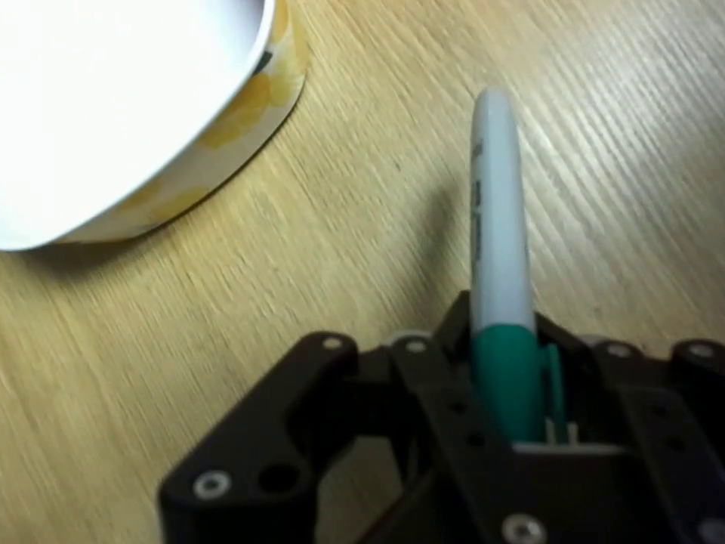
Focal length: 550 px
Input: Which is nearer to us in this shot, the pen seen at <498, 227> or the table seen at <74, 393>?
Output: pen
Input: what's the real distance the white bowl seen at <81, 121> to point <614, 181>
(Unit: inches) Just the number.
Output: 10.0
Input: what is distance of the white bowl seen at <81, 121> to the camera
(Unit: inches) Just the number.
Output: 11.1
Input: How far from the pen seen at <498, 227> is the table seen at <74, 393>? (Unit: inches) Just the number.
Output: 9.2
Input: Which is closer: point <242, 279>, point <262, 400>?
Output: point <262, 400>
